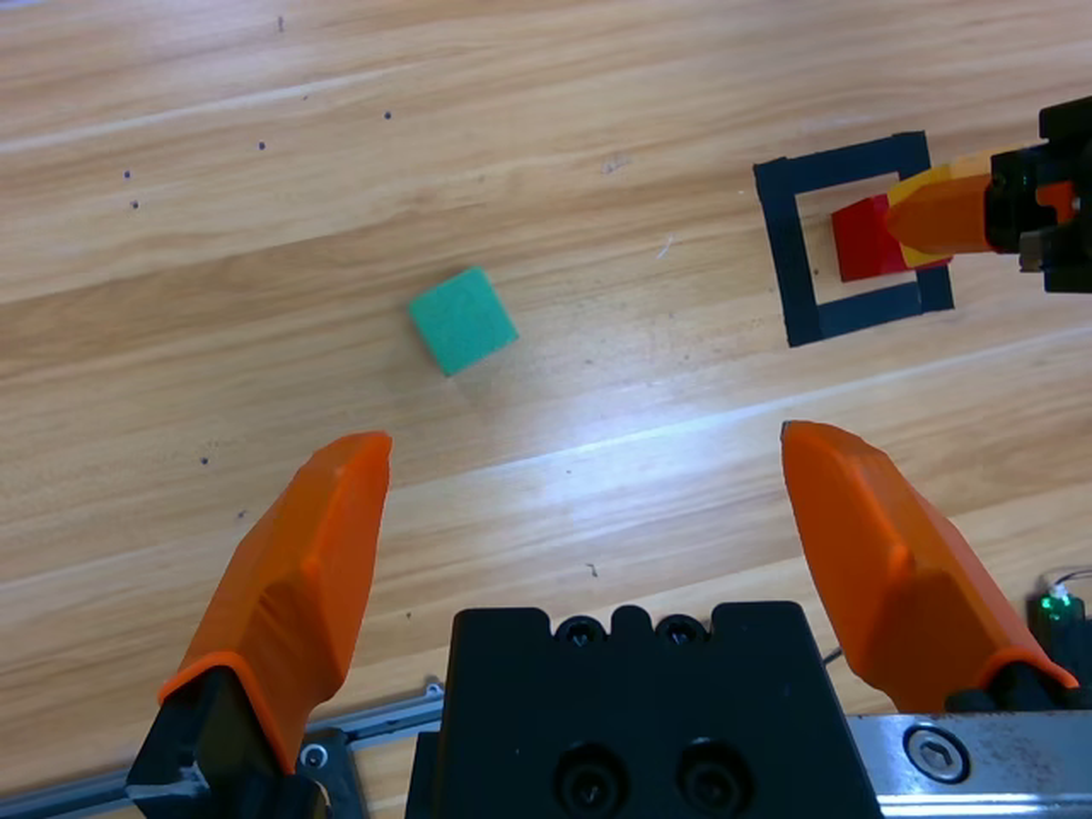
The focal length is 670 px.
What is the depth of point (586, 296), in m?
0.365
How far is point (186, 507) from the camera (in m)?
0.353
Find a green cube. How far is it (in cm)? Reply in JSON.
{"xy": [461, 316], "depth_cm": 31.9}
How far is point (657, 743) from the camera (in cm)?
6.6
